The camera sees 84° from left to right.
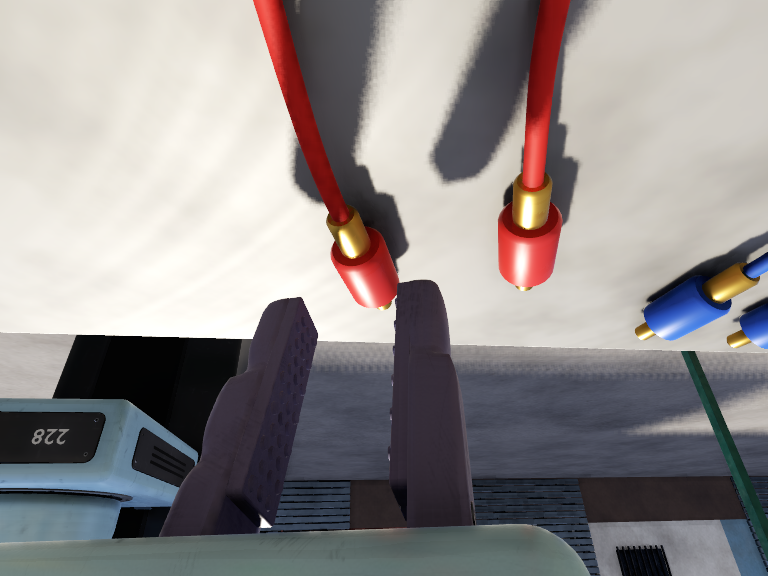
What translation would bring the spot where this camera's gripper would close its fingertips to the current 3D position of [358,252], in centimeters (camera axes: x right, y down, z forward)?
(-1.2, -1.5, 0.2)

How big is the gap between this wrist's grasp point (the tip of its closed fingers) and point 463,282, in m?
0.05

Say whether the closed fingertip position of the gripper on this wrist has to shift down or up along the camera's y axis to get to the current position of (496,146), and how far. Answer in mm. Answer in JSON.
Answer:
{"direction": "up", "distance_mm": 40}

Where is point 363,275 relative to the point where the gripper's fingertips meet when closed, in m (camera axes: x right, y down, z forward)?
(-0.011, -0.008, 0.005)

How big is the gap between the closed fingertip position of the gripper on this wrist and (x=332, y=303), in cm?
6.0

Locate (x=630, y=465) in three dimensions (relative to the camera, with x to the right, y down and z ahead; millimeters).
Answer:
(3718, 2678, 6394)

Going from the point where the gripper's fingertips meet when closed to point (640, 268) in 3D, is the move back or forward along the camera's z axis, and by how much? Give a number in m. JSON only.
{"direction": "forward", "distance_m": 0.037}

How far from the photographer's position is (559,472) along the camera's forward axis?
22.556ft

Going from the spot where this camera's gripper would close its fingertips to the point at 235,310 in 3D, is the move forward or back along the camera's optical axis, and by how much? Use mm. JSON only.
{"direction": "forward", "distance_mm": 57}

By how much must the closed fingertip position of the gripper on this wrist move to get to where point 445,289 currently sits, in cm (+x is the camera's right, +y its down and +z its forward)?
(1.9, -0.4, 4.6)

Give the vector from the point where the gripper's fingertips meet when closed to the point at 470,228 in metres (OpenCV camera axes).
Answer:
(0.023, -0.023, 0.015)

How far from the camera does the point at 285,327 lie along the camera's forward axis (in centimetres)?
10.9

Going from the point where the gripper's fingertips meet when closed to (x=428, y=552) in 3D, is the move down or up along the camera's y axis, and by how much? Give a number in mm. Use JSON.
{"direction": "down", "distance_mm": 27}

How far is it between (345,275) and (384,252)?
1.3cm

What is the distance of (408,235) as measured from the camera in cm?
13.6

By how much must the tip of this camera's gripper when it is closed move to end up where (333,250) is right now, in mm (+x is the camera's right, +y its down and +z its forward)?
(-20, -16, 8)

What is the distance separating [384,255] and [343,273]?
0.043ft

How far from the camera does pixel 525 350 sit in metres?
2.42

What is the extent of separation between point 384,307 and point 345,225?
48mm

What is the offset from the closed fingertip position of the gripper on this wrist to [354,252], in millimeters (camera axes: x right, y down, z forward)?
(-13, -15, 2)
